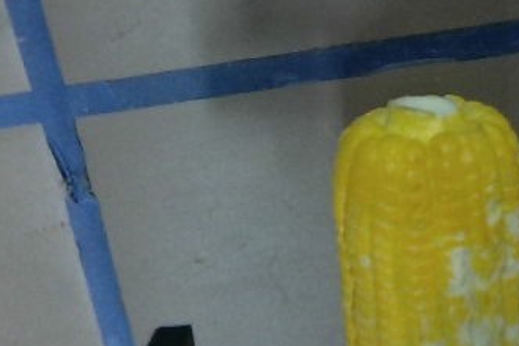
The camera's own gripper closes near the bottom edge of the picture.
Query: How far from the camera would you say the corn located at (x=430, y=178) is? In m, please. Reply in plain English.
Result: The corn sits about 0.155 m away.
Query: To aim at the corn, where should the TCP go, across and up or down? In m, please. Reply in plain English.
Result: 0.004 m to the right and 0.037 m up should do it.
